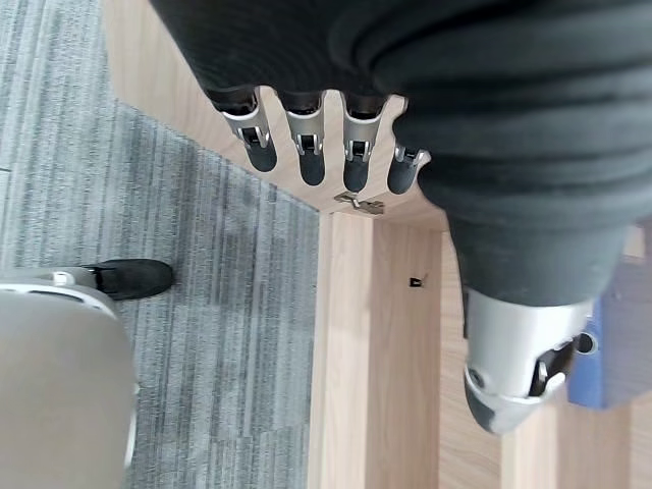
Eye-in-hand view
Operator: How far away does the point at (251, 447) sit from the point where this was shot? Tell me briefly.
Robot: Somewhere near 63.1 cm.
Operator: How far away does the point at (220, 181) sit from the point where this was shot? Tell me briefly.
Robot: Somewhere near 62.0 cm.
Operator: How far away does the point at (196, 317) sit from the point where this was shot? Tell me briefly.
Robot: Somewhere near 59.0 cm.
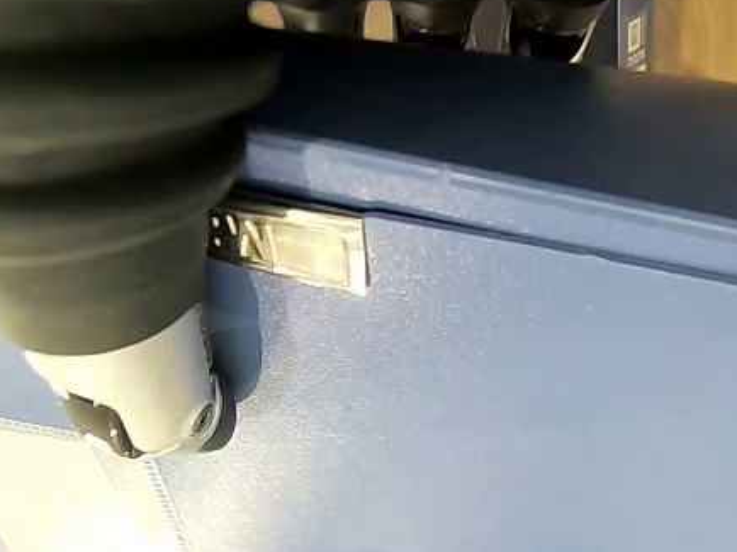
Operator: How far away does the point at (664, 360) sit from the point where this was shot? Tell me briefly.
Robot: Somewhere near 9.4 cm.
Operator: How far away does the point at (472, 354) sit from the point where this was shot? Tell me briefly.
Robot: Somewhere near 10.0 cm.
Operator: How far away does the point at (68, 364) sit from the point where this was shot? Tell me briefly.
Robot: Somewhere near 7.5 cm.
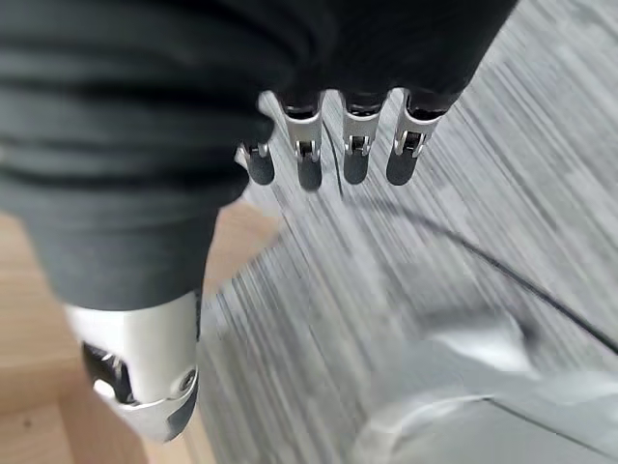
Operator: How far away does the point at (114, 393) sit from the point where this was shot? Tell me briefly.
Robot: Somewhere near 8.3 cm.
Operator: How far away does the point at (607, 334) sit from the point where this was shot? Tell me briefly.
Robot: Somewhere near 52.5 cm.
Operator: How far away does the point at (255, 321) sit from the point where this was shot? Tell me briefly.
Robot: Somewhere near 71.9 cm.
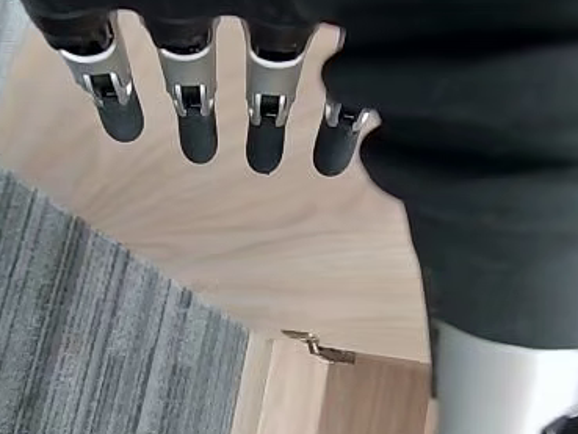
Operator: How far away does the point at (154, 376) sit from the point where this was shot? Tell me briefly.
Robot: Somewhere near 60.5 cm.
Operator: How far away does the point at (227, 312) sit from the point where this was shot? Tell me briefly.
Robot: Somewhere near 60.7 cm.
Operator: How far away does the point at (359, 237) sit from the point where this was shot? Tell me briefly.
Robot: Somewhere near 30.0 cm.
